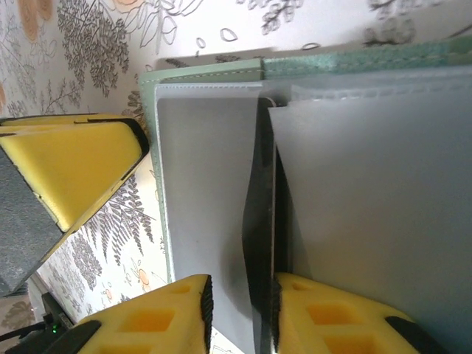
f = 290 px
**The sleeves at (x=206, y=184) right or left of gripper? Return JSON.**
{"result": "left"}

**Say whether the dark credit card at (x=259, y=221) is more than 1 centimetre off the line the gripper points along. Return JSON.**
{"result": true}

